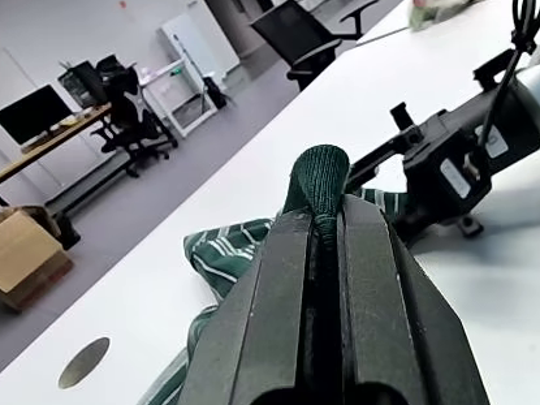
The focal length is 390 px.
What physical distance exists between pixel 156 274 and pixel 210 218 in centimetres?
11.0

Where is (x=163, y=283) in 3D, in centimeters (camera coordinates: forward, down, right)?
(51.9, 10.3, -13.5)

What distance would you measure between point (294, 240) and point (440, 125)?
243 mm

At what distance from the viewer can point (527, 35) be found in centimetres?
23.6

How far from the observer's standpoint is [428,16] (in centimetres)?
81.0

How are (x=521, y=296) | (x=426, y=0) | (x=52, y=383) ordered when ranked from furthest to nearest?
(x=426, y=0), (x=52, y=383), (x=521, y=296)

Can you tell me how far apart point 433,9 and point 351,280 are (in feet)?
2.968

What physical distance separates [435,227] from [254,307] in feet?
0.964

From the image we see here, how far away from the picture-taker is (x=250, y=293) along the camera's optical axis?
66 millimetres

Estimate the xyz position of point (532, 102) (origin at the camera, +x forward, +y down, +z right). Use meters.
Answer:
(0.240, -0.065, 0.170)

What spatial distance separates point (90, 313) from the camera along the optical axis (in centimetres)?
55.4

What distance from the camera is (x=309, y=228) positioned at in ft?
0.261

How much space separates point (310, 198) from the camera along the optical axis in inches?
3.46

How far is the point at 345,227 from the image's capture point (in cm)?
7.6

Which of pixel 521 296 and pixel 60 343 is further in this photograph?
pixel 60 343

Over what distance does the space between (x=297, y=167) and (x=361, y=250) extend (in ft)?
0.110

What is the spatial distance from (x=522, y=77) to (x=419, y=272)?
0.247 m

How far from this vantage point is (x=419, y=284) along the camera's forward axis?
0.063m

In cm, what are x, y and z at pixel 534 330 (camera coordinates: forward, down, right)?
(21.6, 7.3, 15.2)

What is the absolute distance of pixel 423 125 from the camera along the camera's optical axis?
29.6 cm

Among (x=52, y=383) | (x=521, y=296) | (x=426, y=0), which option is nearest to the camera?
(x=521, y=296)

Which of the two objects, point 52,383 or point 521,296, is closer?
point 521,296
